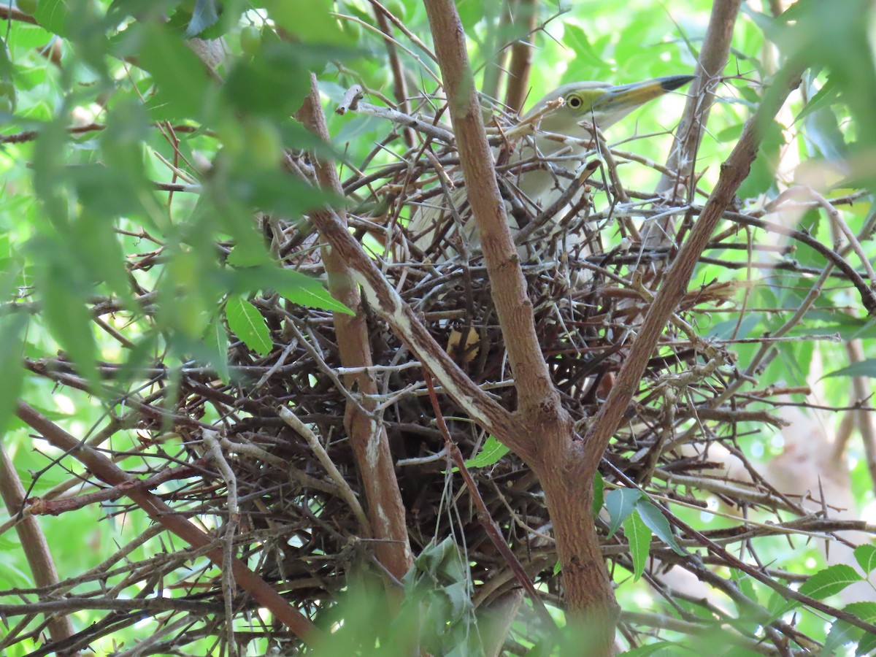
What is the true 3D distance from the brown branch at [364, 382] to point [296, 373]?
Answer: 6.2 centimeters
Which one is closer up, point [194, 97] or the brown branch at [364, 382]?
Answer: point [194, 97]
How much depth separates point [296, 373] from point [570, 118]?
Answer: 16.3 centimeters
Give me the range from the camera to point [107, 199].
Answer: 37.5 centimeters
Can you measure point [570, 118] to point [194, 97]?
Answer: 50.4 centimeters
